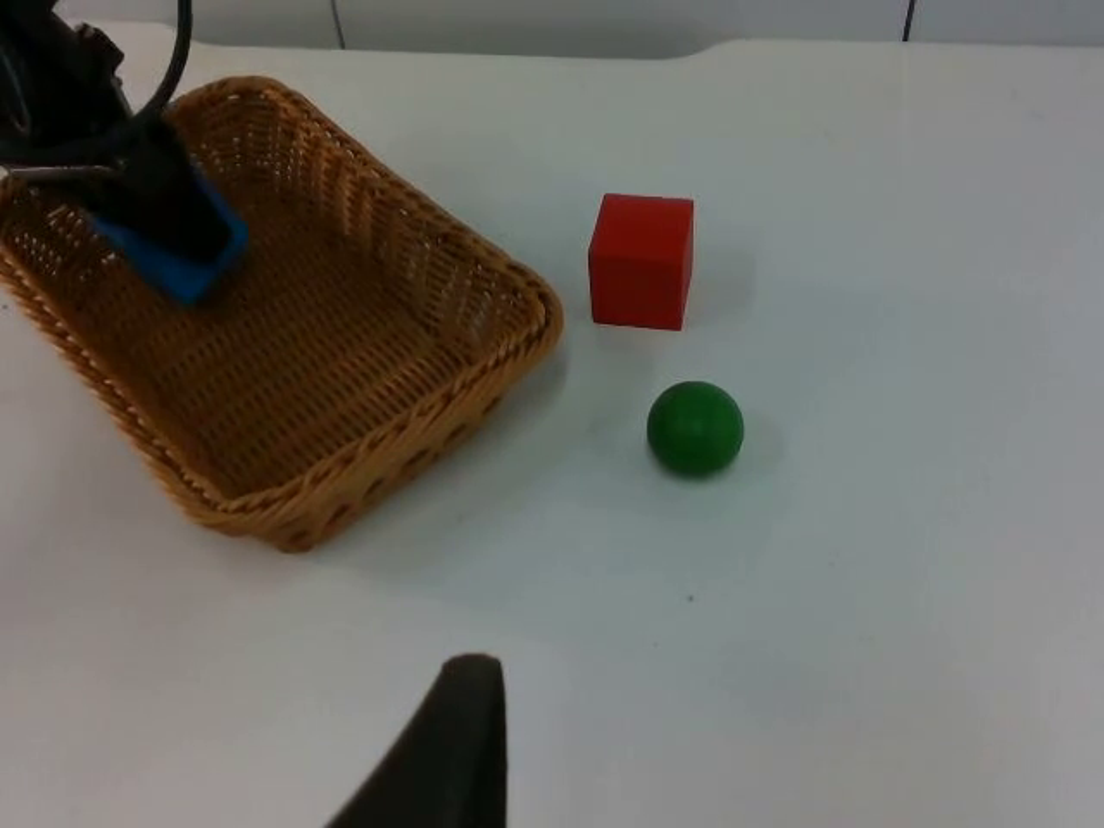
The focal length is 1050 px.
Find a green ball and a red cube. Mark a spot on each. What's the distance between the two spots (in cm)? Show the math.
Green ball: at (696, 423), depth ≈ 45.5 cm
Red cube: at (642, 245), depth ≈ 51.0 cm
Offset across the image ≈ 8.9 cm
Depth offset = 51.0 - 45.5 = 5.5 cm
Straight-line distance = √(offset across the image² + depth offset²) = √(8.9² + 5.5²) = 10.5 cm
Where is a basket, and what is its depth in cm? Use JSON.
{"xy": [370, 328], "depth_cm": 54.4}
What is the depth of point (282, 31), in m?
0.795
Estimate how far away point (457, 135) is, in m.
0.669
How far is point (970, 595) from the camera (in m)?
0.432
